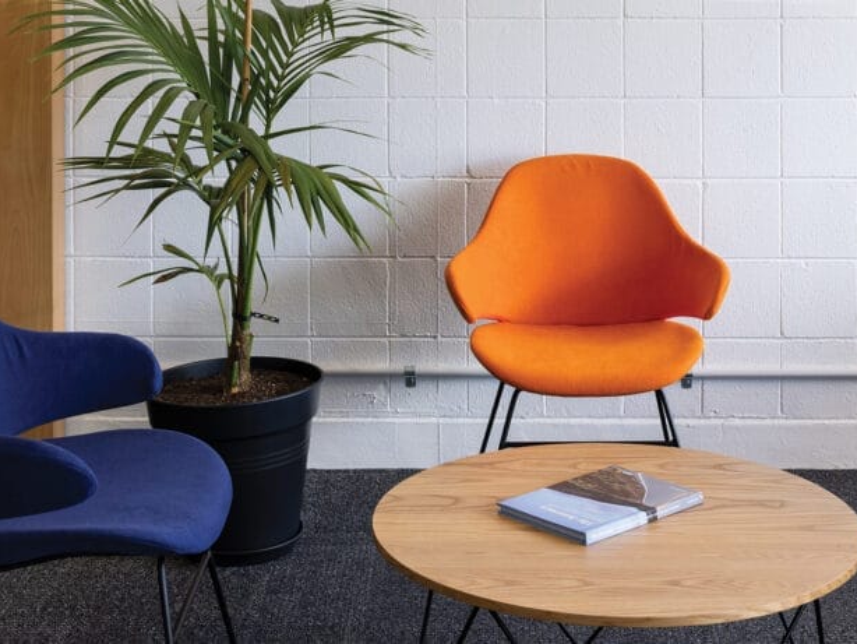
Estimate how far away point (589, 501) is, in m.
1.99
